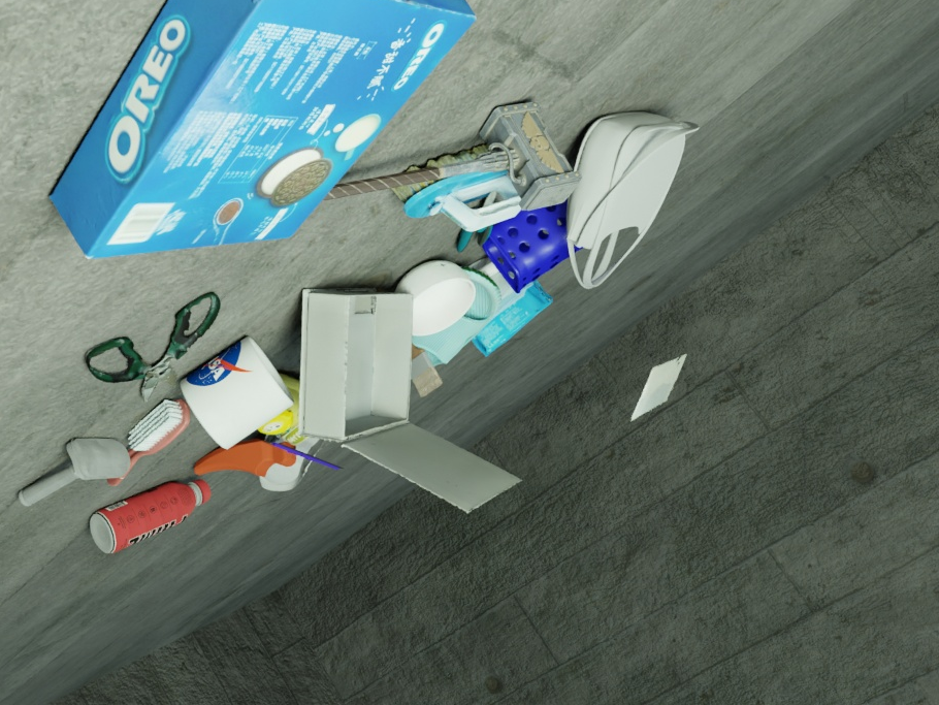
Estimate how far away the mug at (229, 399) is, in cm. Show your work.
Edges: (196, 419), (274, 366)
Actual span ≈ 10.5 cm
Span in pixels = sqrt((274 - 196)^2 + (419 - 366)^2) = 94 px
Focal length ≈ 950 px
Distance = focal length * actual span / span in pixels = 950 * 10.5 / 94 = 106.1 cm
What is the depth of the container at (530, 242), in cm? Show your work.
Edges: (489, 260), (567, 206)
Actual span ≈ 12.3 cm
Span in pixels = sqrt((567 - 489)^2 + (260 - 206)^2) = 95 px
Distance = focal length * actual span / span in pixels = 950 * 12.3 / 95 = 123.0 cm
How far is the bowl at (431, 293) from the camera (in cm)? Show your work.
Edges: (412, 312), (476, 288)
Actual span ≈ 8.6 cm
Span in pixels = sqrt((476 - 412)^2 + (312 - 288)^2) = 68 px
Distance = focal length * actual span / span in pixels = 950 * 8.6 / 68 = 120.1 cm
